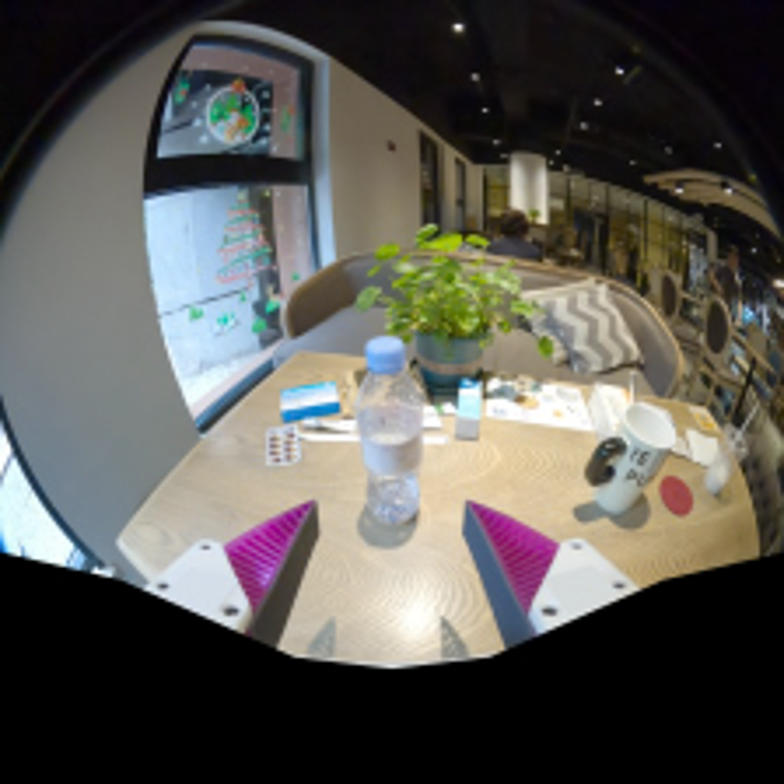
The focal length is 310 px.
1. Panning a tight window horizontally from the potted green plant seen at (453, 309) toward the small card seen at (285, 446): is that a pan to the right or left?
Left
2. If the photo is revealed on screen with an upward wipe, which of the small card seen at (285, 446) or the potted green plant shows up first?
The small card
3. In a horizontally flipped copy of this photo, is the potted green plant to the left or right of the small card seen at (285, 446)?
Left
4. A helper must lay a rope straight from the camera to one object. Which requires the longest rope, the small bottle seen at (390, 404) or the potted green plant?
The potted green plant
